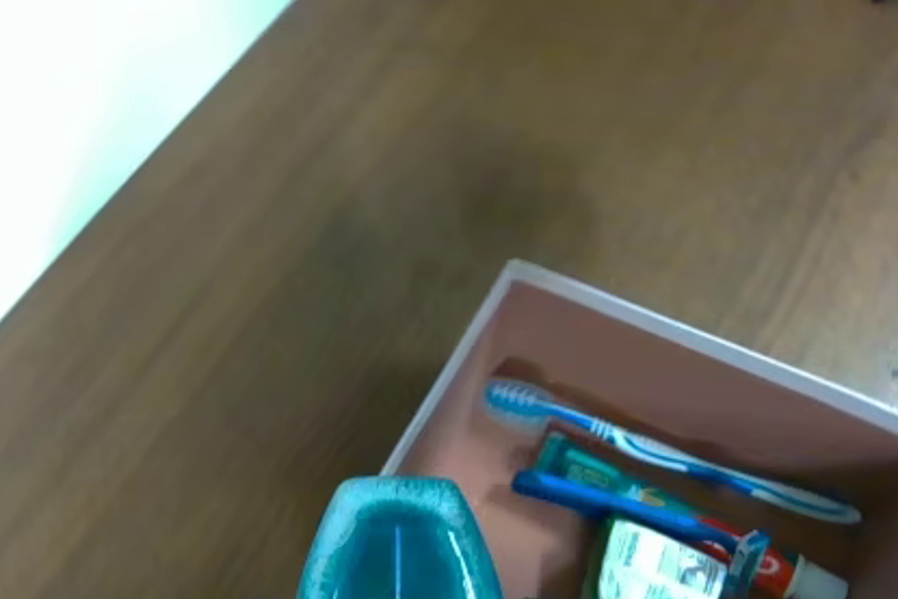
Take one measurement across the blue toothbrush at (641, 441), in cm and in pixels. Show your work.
Real size ≈ 18.2 cm
Edge pixels: (485, 392), (858, 510)
Apparent size = √((858 - 485)² + (510 - 392)²) = 391 px
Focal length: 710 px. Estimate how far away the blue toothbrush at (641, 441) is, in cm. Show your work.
Distance from the camera = focal length × real size / apparent size = 710 × 18.2 / 391 = 33.0 cm
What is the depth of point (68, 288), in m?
0.457
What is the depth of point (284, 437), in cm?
39.1
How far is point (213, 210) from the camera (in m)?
0.468
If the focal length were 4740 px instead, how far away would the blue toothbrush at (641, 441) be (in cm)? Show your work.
Distance from the camera = focal length × real size / apparent size = 4740 × 18.2 / 391 = 220.6 cm
